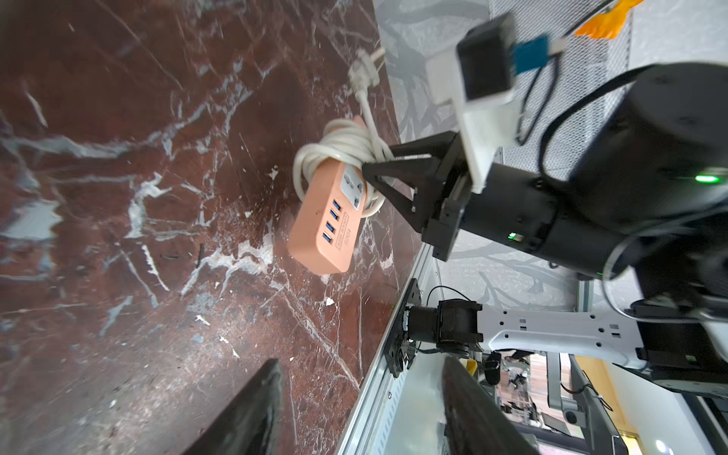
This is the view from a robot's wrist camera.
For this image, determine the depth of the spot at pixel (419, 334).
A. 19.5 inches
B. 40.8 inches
A.
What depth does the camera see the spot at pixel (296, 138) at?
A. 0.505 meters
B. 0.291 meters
B.
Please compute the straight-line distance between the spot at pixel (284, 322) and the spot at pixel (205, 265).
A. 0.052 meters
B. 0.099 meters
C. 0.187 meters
B.
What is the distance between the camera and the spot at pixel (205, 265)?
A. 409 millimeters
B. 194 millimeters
B.
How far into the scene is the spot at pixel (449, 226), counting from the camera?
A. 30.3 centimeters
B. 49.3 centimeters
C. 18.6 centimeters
C.
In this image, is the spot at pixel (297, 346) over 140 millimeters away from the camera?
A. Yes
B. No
A.
